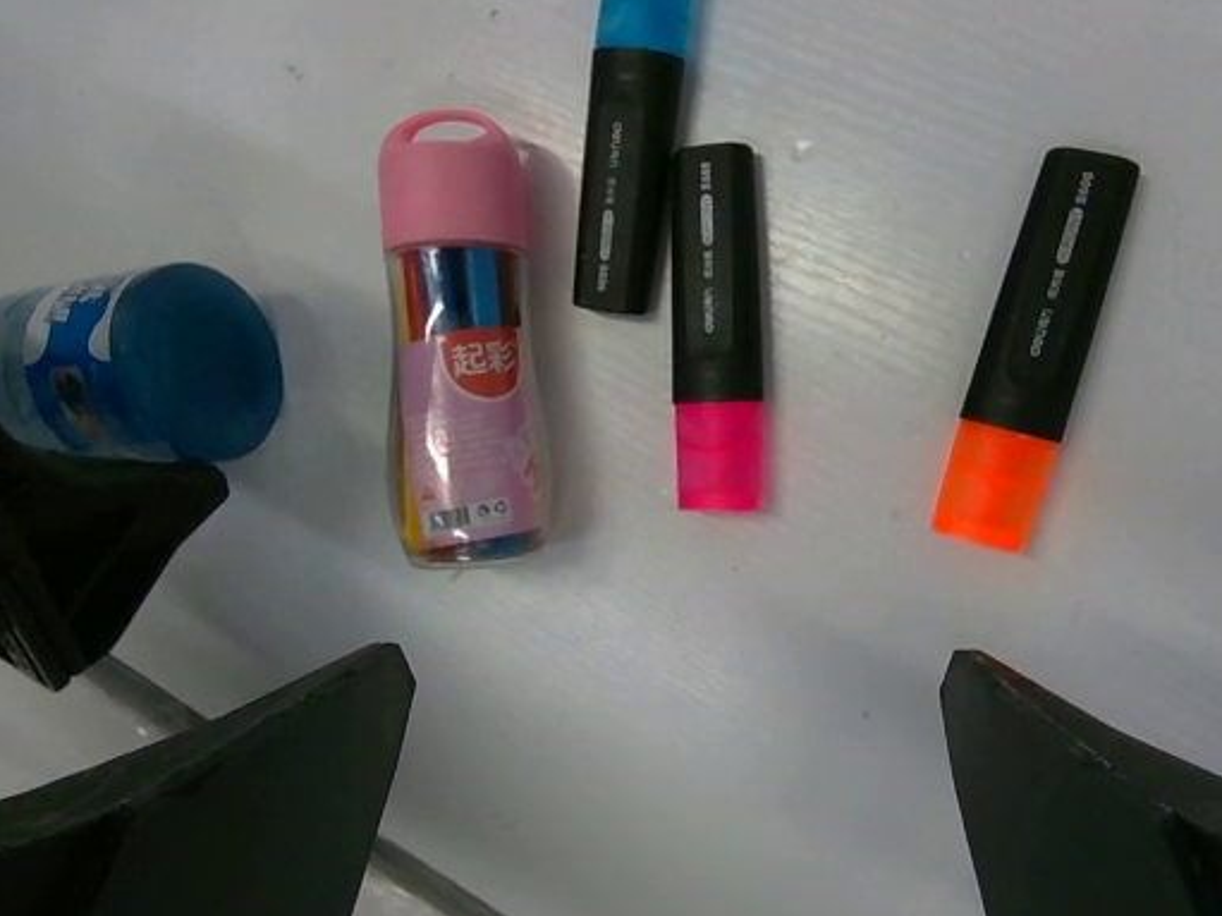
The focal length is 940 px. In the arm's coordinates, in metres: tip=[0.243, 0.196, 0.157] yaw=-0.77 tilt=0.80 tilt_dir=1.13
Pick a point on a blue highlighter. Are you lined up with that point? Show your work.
Blue highlighter: at (642, 53)
Where the gripper would land if lowered straight down: (842, 555)
Offset right in the image ≈ -0.054 m
Offset up in the image ≈ 0.142 m
Image right, in the arm's axes = (cos(yaw), sin(yaw)) = (cos(-0.77), sin(-0.77)) = (0.718, -0.696)
Image up, in the arm's axes = (-sin(yaw), cos(yaw)) = (0.696, 0.718)
Move = offset right × image right + offset up × image up = -0.054 × (0.718, -0.696) + 0.142 × (0.696, 0.718) = (0.060, 0.140) m
New position = tip + move = (0.243, 0.196) + (0.060, 0.140) = (0.303, 0.336) m
Length of the move = √(0.060² + 0.140²) = 0.152 m
Lined up (within 0.02 m)? 0.152 ≥ 0.02, so no
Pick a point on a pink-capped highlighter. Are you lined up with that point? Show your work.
Pink-capped highlighter: at (716, 214)
Where the gripper would land if lowered straight down: (842, 555)
Offset right in the image ≈ -0.035 m
Offset up in the image ≈ 0.097 m
Image right, in the arm's axes = (cos(yaw), sin(yaw)) = (cos(-0.77), sin(-0.77)) = (0.718, -0.696)
Image up, in the arm's axes = (-sin(yaw), cos(yaw)) = (0.696, 0.718)
Move = offset right × image right + offset up × image up = -0.035 × (0.718, -0.696) + 0.097 × (0.696, 0.718) = (0.042, 0.094) m
New position = tip + move = (0.243, 0.196) + (0.042, 0.094) = (0.285, 0.290) m
Length of the move = √(0.042² + 0.094²) = 0.103 m
Lined up (within 0.02 m)? 0.103 ≥ 0.02, so no
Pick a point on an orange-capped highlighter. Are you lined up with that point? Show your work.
Orange-capped highlighter: at (1046, 321)
Where the gripper would land if lowered straight down: (842, 555)
Offset right in the image ≈ 0.055 m
Offset up in the image ≈ 0.065 m
Image right, in the arm's axes = (cos(yaw), sin(yaw)) = (cos(-0.77), sin(-0.77)) = (0.718, -0.696)
Image up, in the arm's axes = (-sin(yaw), cos(yaw)) = (0.696, 0.718)
Move = offset right × image right + offset up × image up = 0.055 × (0.718, -0.696) + 0.065 × (0.696, 0.718) = (0.085, 0.008) m
New position = tip + move = (0.243, 0.196) + (0.085, 0.008) = (0.328, 0.204) m
Length of the move = √(0.085² + 0.008²) = 0.085 m
Lined up (within 0.02 m)? 0.085 ≥ 0.02, so no
